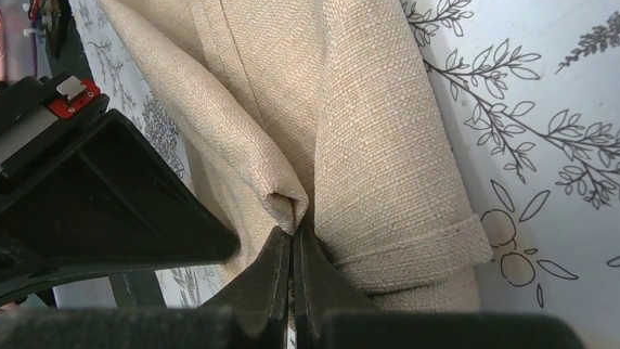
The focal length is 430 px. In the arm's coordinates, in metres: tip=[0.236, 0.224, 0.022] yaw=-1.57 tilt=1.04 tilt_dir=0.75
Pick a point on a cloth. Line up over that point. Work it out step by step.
Cloth: at (267, 30)
Spot straight below the gripper: (317, 229)
Offset right in the image: about -0.012 m
Offset up in the image: about 0.070 m
Image right, in the arm's axes = (cos(yaw), sin(yaw)) = (cos(-1.57), sin(-1.57)) = (0.001, -1.000)
Image up, in the arm's axes = (-sin(yaw), cos(yaw)) = (1.000, 0.001)
Move = offset right * image right + offset up * image up = -0.012 * (0.001, -1.000) + 0.070 * (1.000, 0.001) = (0.070, 0.012) m
Goal = tip + move = (0.236, 0.224) + (0.070, 0.012) = (0.306, 0.236) m
Length of the move = sqrt(0.070^2 + 0.012^2) = 0.071 m
Lined up already (within 0.02 m)? 0.071 >= 0.02, so no
